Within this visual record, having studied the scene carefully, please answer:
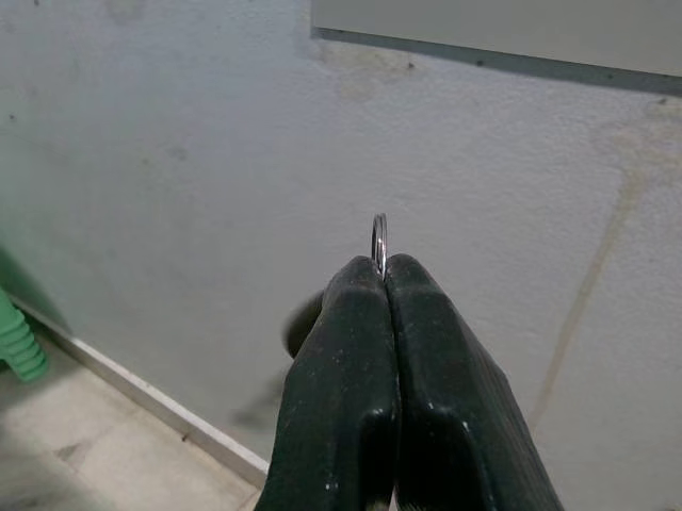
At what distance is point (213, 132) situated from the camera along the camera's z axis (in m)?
0.47

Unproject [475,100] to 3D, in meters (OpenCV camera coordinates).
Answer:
(0.099, -0.112, 0.316)

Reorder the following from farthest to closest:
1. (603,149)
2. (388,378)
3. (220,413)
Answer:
(220,413) → (603,149) → (388,378)

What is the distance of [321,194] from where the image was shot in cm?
42.9

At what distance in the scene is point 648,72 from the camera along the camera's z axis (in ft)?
0.84

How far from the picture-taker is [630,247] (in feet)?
1.01

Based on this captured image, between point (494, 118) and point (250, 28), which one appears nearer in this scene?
point (494, 118)

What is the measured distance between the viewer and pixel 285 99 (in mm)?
401

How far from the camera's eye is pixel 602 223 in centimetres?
30.9

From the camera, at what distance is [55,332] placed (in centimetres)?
99.2

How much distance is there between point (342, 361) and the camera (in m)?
0.06

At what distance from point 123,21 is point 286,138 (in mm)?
236

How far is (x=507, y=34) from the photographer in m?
0.28

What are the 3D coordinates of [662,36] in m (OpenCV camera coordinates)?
(0.185, -0.124, 0.246)

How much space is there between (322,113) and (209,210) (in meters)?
0.22

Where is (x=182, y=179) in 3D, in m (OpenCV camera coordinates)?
(-0.198, -0.090, 0.533)

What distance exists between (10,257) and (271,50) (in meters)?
0.91

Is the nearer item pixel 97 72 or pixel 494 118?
pixel 494 118

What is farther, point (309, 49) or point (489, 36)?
point (309, 49)

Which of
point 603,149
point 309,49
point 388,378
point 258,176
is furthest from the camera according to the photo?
point 258,176

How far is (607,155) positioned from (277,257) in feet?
1.13

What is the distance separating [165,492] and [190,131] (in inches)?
27.66

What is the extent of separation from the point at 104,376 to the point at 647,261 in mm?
1026
